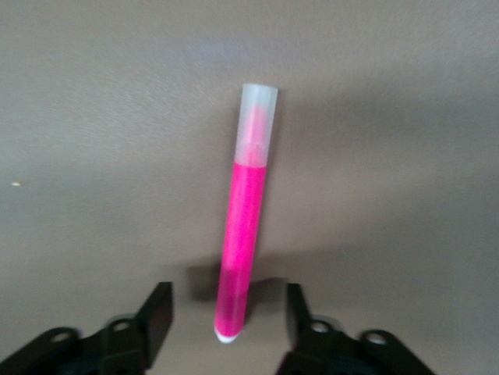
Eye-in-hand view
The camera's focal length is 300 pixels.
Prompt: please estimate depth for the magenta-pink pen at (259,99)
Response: That's 135 mm.

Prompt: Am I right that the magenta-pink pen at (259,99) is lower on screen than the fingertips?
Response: No.

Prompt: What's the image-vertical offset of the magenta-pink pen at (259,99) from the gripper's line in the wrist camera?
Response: Approximately 102 mm up.

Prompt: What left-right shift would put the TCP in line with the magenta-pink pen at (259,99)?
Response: Something like 14 mm right.

